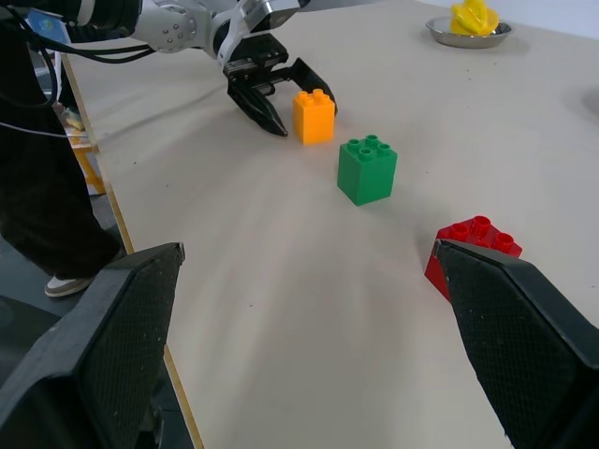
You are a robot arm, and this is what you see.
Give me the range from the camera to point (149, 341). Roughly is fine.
Roughly 8 cm
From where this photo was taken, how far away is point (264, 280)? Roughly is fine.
Roughly 23 cm
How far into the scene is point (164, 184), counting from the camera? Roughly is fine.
Roughly 31 cm
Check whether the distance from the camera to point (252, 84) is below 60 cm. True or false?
True
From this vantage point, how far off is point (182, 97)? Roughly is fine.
Roughly 45 cm
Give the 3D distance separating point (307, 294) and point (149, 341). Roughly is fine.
Roughly 15 cm
